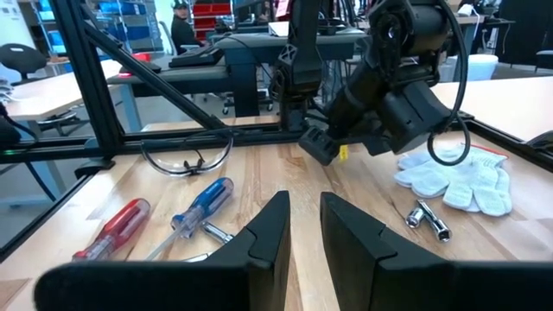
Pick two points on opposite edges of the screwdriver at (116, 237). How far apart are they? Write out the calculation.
Actual size ~ 3.0 cm
Edges: (104, 225), (123, 244)
Size in pixels = sqrt((123 - 104)**2 + (244 - 225)**2) = 27 px
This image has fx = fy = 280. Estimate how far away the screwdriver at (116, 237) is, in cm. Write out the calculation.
Distance = focal length * actual size / size in pixels = 280 * 3.0 / 27 = 31.1 cm
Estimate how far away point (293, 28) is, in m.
0.465
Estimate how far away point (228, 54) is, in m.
0.828
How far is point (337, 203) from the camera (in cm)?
9.2
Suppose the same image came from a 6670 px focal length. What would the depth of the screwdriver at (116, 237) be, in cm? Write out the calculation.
Distance = focal length * actual size / size in pixels = 6670 * 3.0 / 27 = 741.1 cm
